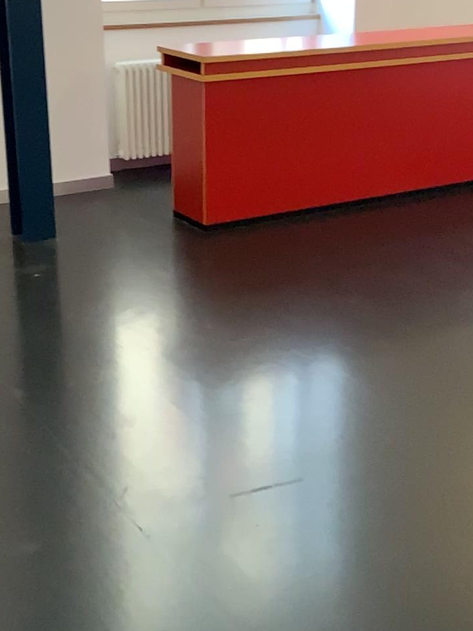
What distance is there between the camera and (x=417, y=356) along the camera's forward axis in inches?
153

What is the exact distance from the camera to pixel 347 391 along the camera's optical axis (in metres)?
3.62

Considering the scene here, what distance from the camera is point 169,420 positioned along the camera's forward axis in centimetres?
341

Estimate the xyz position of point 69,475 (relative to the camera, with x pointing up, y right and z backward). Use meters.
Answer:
(-0.46, -0.48, -3.09)

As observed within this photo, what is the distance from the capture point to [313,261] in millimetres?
4874

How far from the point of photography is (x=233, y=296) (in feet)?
14.6

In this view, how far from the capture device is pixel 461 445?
3250 millimetres

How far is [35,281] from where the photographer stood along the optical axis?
4.59 m

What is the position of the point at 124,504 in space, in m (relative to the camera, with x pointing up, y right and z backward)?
(-0.52, -0.31, -2.94)

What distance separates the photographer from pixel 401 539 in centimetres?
278

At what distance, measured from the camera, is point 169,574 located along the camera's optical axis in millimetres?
2647
